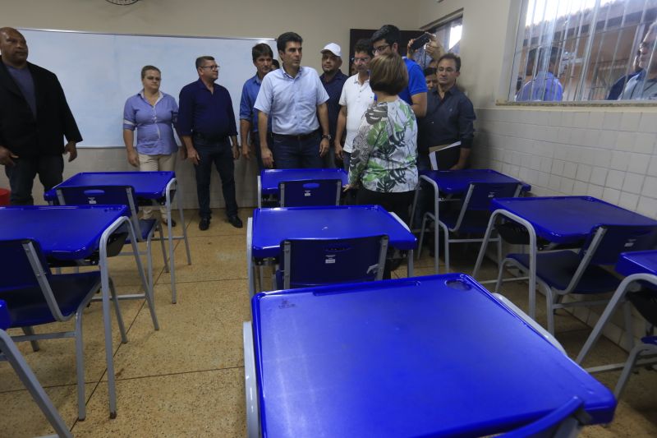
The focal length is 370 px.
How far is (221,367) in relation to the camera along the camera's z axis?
188 centimetres

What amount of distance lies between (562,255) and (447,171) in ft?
3.49

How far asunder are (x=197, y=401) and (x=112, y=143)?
3505mm

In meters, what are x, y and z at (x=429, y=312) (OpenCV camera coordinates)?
(0.26, 0.24, 0.94)

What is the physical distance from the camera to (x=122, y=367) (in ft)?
6.17

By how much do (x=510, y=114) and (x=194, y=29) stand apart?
339cm

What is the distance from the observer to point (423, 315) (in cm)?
93

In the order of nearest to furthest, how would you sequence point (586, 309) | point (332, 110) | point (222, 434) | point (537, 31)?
1. point (222, 434)
2. point (586, 309)
3. point (537, 31)
4. point (332, 110)

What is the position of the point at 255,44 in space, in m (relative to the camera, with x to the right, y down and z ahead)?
(-0.80, -1.93, 4.05)

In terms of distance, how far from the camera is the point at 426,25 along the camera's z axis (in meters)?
4.23

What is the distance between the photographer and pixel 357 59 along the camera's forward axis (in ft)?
9.91

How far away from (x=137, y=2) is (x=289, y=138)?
2345 mm

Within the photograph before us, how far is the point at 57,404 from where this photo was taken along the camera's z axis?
5.41ft

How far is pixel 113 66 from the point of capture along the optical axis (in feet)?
13.0

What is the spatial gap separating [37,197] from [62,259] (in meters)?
3.70

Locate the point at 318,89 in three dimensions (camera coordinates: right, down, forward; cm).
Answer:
(-9, -115, 326)

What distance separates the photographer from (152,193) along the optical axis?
2.20 metres

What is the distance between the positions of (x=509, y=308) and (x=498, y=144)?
2.43 metres

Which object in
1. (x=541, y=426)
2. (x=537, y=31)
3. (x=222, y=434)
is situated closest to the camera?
(x=541, y=426)

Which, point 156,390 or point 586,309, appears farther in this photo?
point 586,309

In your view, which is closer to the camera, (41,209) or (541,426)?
(541,426)

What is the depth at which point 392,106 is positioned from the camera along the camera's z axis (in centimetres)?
187

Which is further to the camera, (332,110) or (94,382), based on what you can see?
(332,110)
